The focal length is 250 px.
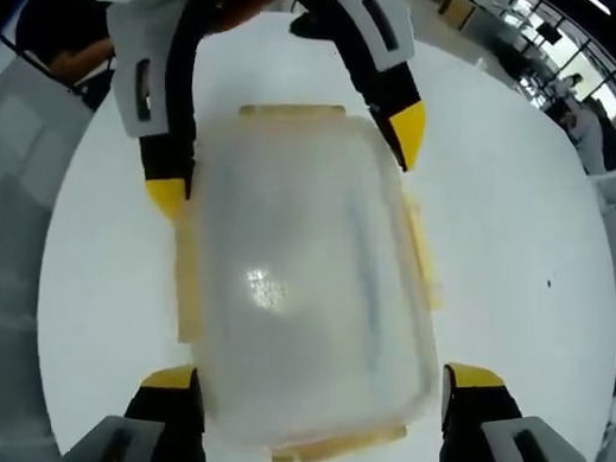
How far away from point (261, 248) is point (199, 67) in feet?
0.873

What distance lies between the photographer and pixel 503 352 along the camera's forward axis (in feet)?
0.570

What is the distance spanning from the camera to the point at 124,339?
13.7 cm

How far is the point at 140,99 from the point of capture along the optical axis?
0.077 meters

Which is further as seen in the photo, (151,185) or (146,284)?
(146,284)

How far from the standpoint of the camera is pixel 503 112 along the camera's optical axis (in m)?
0.342

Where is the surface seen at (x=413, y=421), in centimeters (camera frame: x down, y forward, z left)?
(14.8, 14.3, -8.2)

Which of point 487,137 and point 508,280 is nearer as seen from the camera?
point 508,280

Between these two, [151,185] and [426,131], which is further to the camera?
[426,131]

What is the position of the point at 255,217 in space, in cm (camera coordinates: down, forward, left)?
(-0.8, 14.1, 3.0)

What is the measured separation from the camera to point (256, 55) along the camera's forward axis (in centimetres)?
26.3

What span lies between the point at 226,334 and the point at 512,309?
27.1cm

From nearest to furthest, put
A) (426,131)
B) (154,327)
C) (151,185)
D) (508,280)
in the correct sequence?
(151,185) < (154,327) < (508,280) < (426,131)

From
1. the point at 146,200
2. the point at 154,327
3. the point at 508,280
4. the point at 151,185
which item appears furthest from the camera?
the point at 508,280

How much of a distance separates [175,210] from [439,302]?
20.3cm

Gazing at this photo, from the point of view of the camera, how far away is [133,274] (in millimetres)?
156

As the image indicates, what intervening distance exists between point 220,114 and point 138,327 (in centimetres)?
19.9

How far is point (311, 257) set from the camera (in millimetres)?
139

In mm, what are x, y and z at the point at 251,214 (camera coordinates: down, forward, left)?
(-10, 141, 32)

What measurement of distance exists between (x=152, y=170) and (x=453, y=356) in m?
0.248

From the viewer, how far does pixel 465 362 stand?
166mm

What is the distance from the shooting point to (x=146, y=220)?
172 mm

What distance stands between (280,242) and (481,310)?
19.4 centimetres
